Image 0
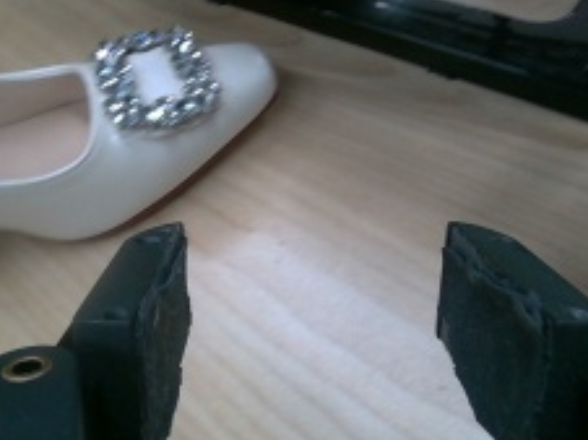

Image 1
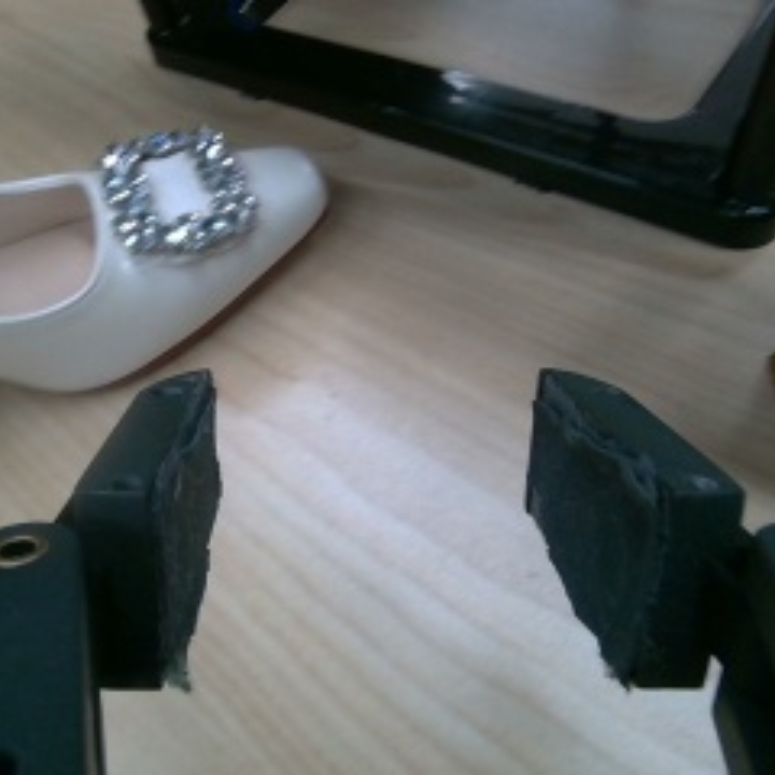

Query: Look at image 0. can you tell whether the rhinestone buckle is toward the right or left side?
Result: Left.
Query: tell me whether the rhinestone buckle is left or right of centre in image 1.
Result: Left.
